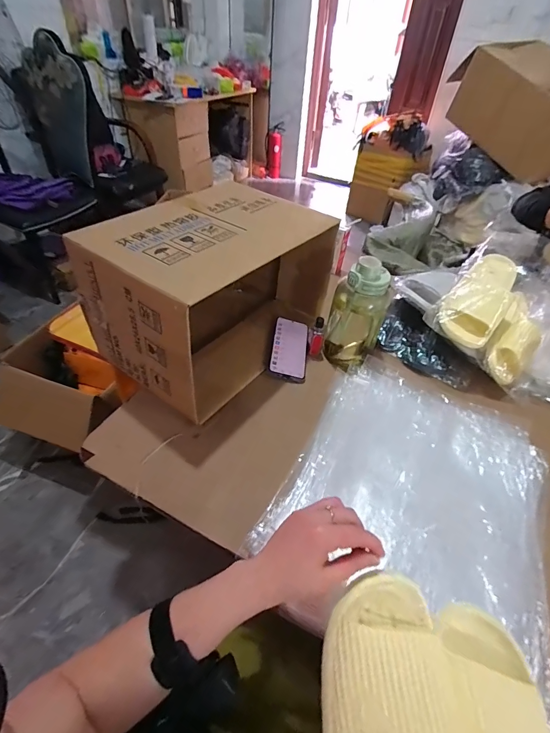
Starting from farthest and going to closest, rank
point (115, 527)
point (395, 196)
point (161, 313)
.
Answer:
point (395, 196) > point (115, 527) > point (161, 313)

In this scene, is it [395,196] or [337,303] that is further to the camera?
[395,196]

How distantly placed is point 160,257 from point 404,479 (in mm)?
503

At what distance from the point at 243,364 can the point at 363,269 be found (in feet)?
1.004

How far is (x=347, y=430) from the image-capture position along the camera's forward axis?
589mm

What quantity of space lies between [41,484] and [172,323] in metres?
1.120

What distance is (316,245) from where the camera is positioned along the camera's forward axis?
2.485 feet

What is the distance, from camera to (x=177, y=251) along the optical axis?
1.821ft

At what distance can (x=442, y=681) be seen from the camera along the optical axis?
1.025 ft

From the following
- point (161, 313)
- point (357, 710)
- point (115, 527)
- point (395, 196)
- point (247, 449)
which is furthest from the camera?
point (395, 196)

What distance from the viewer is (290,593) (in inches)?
13.89

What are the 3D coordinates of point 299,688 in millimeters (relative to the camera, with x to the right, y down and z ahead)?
(32, 421, 467)

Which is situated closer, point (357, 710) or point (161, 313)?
point (357, 710)

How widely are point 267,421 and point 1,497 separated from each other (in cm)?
113.6

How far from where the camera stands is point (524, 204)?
3.618 ft

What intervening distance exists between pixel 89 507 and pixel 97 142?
207.5cm

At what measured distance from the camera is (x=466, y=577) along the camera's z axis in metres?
0.453

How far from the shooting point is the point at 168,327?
0.512 metres

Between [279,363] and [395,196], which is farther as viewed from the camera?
[395,196]

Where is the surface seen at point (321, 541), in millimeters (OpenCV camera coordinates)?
(46, 174, 354)

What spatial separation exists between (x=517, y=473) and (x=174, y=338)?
1.871ft

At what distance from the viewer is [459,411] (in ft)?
2.150

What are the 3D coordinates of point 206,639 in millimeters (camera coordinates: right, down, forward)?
(-67, 264, 344)
